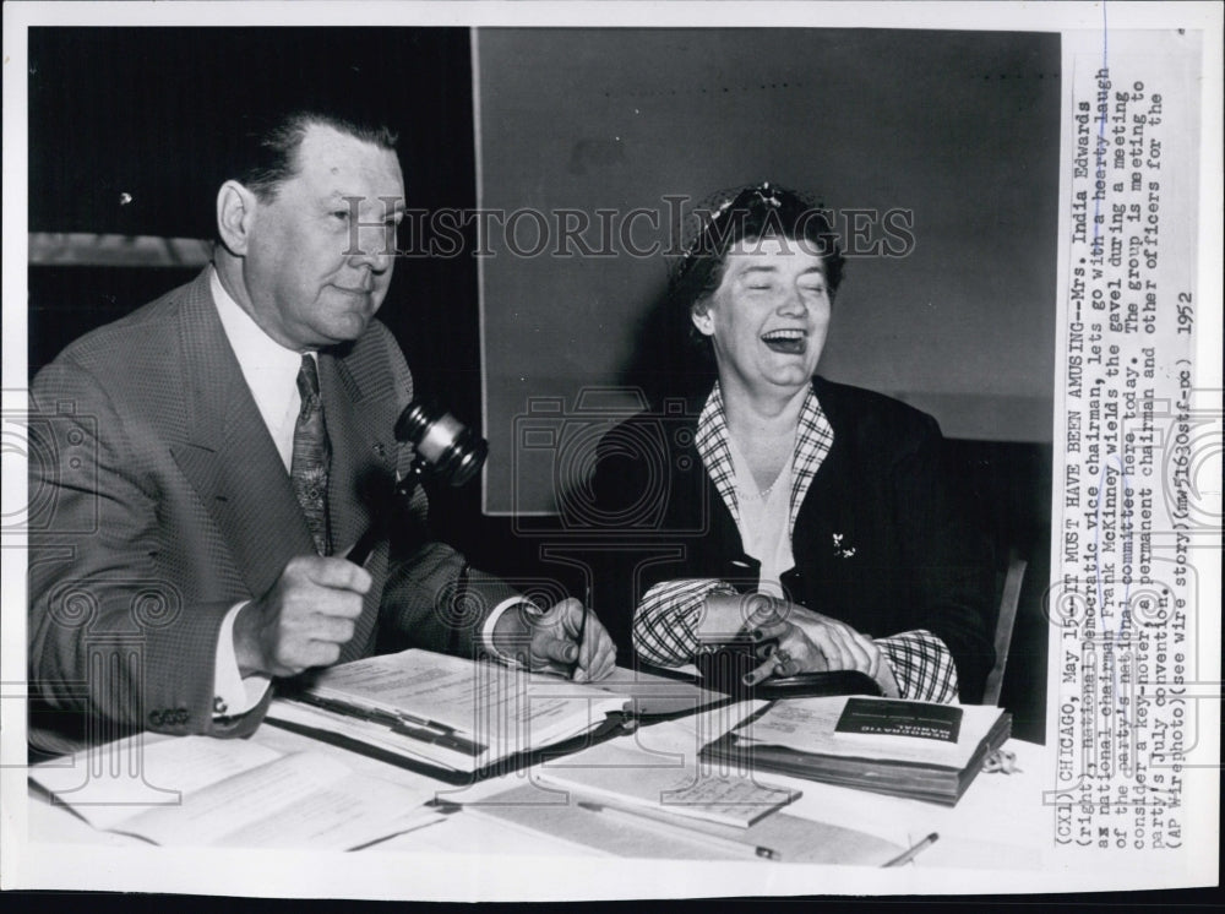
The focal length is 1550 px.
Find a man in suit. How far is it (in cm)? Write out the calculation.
Pixel: (254, 475)
Opposite edges: (190, 730), (332, 118)
Apparent size = √((332 − 190)² + (730 − 118)²) = 628 px
Real size ≈ 59.1 cm
Depth = focal length × real size / apparent size = 1550 × 59.1 / 628 = 145.9 cm
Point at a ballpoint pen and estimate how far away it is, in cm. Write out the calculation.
Pixel: (681, 832)
Opposite edges: (578, 805), (779, 859)
Apparent size = √((779 − 578)² + (859 − 805)²) = 208 px
Real size ≈ 19.2 cm
Depth = focal length × real size / apparent size = 1550 × 19.2 / 208 = 143.1 cm
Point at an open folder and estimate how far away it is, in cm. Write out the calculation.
Pixel: (463, 712)
Opposite edges: (268, 712), (724, 697)
Apparent size = √((724 − 268)² + (712 − 697)²) = 456 px
Real size ≈ 42.1 cm
Depth = focal length × real size / apparent size = 1550 × 42.1 / 456 = 143.1 cm
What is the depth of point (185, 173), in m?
1.468
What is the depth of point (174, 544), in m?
1.436
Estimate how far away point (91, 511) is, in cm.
146.9
